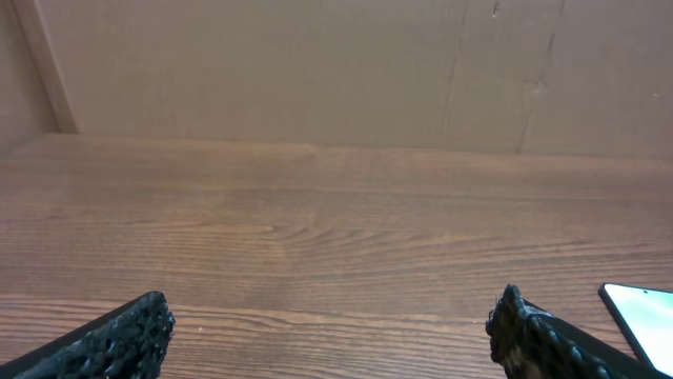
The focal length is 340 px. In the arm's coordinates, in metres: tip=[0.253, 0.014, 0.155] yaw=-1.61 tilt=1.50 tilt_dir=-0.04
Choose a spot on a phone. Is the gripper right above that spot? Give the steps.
Phone: at (638, 305)
Where the gripper would land: below the picture
Offset right in the picture ≈ 0.279 m
Offset up in the picture ≈ 0.149 m
Picture right, in the arm's axes = (cos(yaw), sin(yaw)) = (cos(-1.61), sin(-1.61)) = (-0.039, -0.999)
Picture up, in the arm's axes = (-sin(yaw), cos(yaw)) = (0.999, -0.039)
Move = offset right × picture right + offset up × picture up = 0.279 × (-0.039, -0.999) + 0.149 × (0.999, -0.039) = (0.138, -0.285) m
Goal = tip + move = (0.253, 0.014) + (0.138, -0.285) = (0.391, -0.271) m
Length of the move = √(0.138² + (-0.285)²) = 0.317 m
Lined up (within 0.02 m)? 0.317 ≥ 0.02, so no
